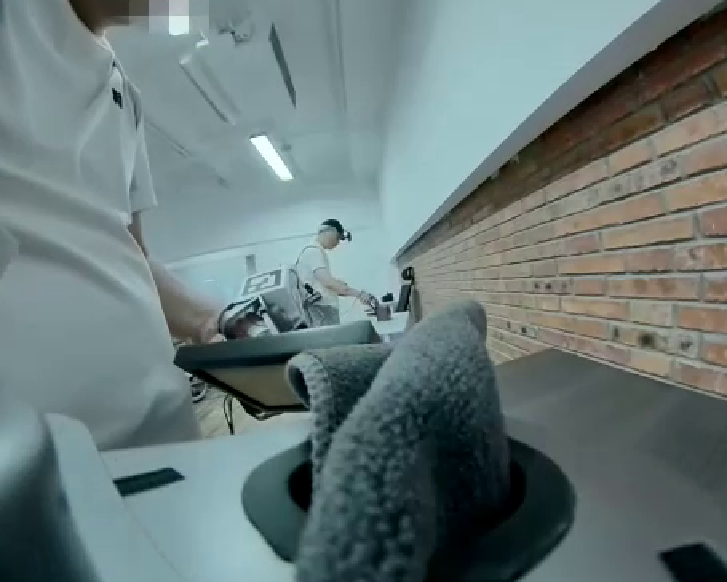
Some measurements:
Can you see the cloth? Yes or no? Yes.
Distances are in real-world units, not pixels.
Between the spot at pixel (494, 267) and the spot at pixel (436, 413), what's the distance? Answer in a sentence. They're about 112.1 cm apart.
